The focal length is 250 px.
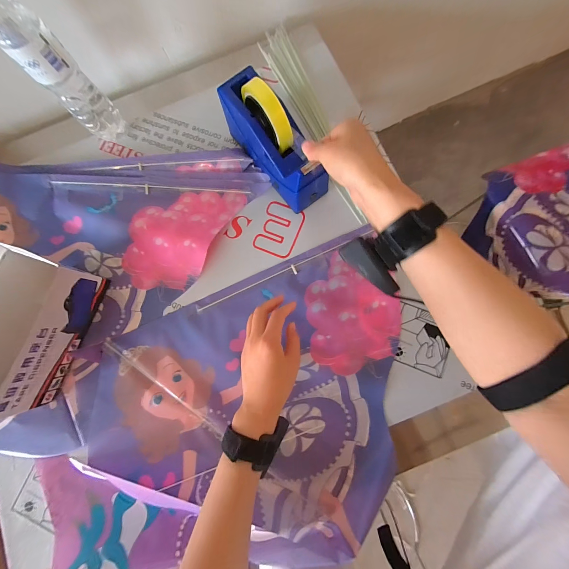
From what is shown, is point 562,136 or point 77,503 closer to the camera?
point 77,503

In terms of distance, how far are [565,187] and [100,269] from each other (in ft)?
2.79

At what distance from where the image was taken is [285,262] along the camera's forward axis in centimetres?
41.8

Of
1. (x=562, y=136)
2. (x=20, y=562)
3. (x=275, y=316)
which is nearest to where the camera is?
(x=275, y=316)

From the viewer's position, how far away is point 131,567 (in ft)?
1.10

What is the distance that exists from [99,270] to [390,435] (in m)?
0.54

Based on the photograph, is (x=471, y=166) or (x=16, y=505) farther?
(x=471, y=166)

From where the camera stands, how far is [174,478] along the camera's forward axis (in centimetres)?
37.4

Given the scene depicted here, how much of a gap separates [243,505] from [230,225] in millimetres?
380

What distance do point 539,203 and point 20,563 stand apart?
100.6 centimetres

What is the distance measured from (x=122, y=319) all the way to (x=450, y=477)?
0.98m

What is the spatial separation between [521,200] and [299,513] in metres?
0.64

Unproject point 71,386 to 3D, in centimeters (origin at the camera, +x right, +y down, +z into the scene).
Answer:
(-34.3, 16.5, 40.1)

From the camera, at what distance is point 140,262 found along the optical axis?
430 millimetres

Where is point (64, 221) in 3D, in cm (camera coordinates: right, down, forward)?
(-39.4, -11.4, 44.6)

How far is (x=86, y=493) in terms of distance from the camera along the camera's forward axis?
0.38 m

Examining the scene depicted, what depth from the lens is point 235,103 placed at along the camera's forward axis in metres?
0.37

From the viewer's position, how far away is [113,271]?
1.428 ft

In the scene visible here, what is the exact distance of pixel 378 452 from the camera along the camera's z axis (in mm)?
357

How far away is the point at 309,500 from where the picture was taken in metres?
0.36

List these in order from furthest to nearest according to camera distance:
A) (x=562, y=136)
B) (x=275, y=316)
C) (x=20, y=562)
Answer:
(x=562, y=136) > (x=20, y=562) > (x=275, y=316)

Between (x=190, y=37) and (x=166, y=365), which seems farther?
(x=190, y=37)

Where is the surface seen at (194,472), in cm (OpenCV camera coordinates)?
(-13.5, 28.3, 37.6)
